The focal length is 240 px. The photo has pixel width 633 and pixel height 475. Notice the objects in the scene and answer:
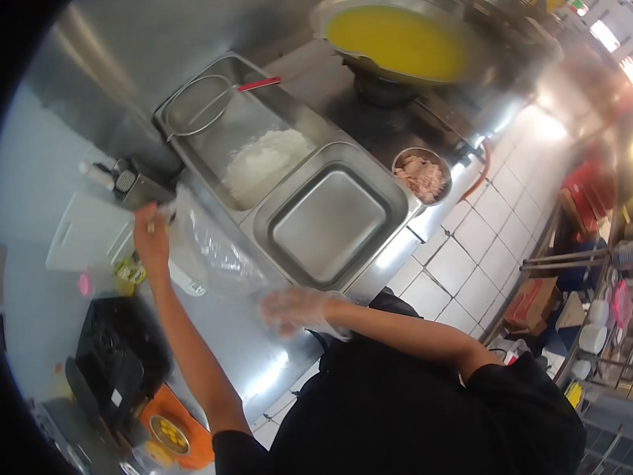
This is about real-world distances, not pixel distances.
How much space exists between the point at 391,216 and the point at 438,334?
1.115 ft

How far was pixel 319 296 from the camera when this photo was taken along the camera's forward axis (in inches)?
15.30

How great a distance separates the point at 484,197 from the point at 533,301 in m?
0.842

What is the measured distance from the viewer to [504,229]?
139.3cm

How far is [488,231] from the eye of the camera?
1.405 meters

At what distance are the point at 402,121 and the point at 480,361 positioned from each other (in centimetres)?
72.2

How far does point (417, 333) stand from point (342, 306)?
0.424ft

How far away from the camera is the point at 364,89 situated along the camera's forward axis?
69.8cm

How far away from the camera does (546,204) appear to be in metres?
1.308

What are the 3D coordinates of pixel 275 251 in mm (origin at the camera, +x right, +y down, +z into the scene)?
(-99, 32, 583)

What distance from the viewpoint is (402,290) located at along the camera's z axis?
1374mm

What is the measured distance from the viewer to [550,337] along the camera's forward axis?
0.880m

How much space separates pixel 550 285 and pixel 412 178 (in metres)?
1.320

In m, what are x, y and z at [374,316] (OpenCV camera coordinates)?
(0.089, 0.126, 0.365)

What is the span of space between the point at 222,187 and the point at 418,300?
1.255 metres

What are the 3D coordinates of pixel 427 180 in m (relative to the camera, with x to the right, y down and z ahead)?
(0.285, -0.150, 0.574)

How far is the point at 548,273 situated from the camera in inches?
40.77

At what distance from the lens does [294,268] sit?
1.903 ft
